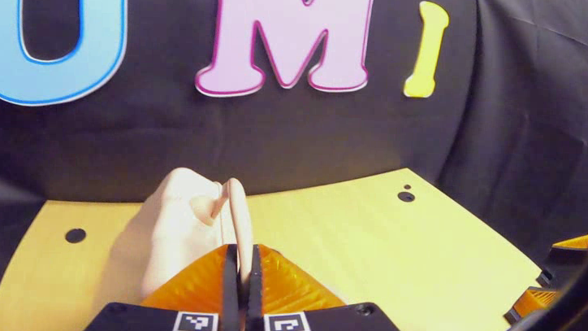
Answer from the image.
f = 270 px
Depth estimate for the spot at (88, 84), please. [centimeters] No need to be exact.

I'd say 31 centimeters.

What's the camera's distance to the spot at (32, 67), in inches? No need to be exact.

The spot at (32, 67) sits about 9 inches away.

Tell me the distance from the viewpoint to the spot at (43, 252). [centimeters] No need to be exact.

Depth: 35 centimeters.

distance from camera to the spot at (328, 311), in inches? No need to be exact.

That's 3 inches.

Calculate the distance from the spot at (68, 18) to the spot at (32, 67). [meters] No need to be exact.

Approximately 0.12 meters.

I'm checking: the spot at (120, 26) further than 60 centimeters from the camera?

No

